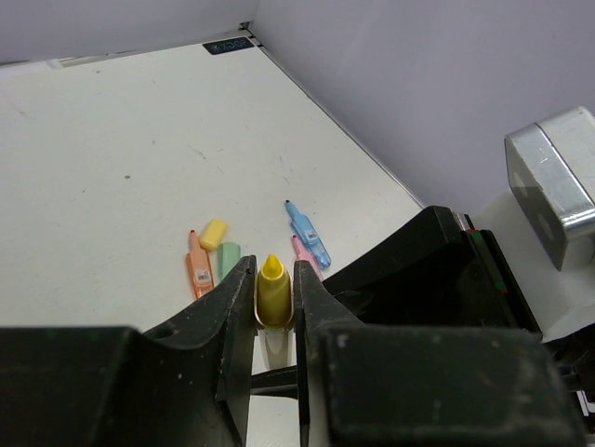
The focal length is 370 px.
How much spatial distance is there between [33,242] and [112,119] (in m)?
0.21

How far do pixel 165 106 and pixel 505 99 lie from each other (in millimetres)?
516

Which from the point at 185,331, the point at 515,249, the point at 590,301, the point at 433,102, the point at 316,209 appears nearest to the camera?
the point at 185,331

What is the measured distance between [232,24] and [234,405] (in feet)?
2.72

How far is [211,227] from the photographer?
18.31 inches

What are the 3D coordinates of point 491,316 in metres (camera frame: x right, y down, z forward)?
(0.078, 0.035, 0.140)

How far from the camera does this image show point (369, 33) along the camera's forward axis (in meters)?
0.63

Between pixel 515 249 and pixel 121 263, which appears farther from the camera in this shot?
pixel 121 263

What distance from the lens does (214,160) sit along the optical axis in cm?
54.4

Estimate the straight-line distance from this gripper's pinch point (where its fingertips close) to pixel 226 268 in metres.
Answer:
0.31

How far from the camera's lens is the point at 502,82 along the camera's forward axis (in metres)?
0.53

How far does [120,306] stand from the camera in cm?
39.2

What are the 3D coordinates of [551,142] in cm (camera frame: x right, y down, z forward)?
(8.2, -2.6, 11.3)

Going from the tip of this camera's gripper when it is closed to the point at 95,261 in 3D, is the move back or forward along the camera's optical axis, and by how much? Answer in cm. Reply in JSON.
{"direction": "forward", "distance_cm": 25.9}

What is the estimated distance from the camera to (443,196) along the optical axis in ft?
2.21

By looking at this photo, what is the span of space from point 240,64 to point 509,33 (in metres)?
0.44

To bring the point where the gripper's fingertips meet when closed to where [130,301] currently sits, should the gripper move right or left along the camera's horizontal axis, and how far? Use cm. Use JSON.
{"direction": "left", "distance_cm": 17.1}

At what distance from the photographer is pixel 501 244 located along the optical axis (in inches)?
5.89

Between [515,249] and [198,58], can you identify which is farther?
[198,58]

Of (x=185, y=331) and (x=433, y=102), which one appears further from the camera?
(x=433, y=102)

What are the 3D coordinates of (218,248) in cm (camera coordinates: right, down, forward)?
(-9.3, 2.7, 46.7)

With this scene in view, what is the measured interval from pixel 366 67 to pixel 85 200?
517mm

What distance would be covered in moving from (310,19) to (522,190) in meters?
0.69

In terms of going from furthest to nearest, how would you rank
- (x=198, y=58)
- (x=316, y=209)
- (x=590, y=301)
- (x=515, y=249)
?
(x=198, y=58) > (x=316, y=209) > (x=515, y=249) > (x=590, y=301)

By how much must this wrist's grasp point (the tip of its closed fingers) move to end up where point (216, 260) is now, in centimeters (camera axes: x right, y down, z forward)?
(-8.8, 2.5, 31.0)

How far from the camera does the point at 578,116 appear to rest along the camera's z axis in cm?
11.3

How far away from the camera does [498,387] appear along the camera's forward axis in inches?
1.22
